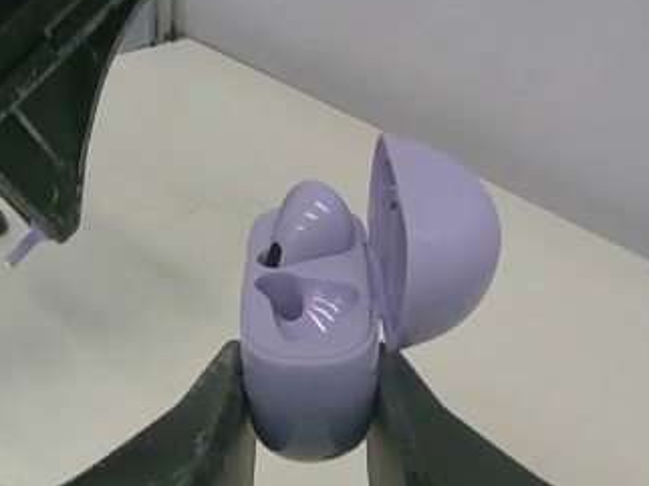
how far is the point at (25,47) from the point at (593,372) in real life
Use cm. No need to be exact.
39 centimetres
Give the 3D distance separating the point at (424,51) and the point at (236,57). Use cm. No need to be exact.
Around 25 centimetres, point to point.
Less than 5.5 centimetres between the lens and the point at (236,361)? (yes/no)
no
What's the z-distance of the point at (236,57) from the camera, in cm? No need to be exact.
Roughly 89 centimetres from the viewpoint.
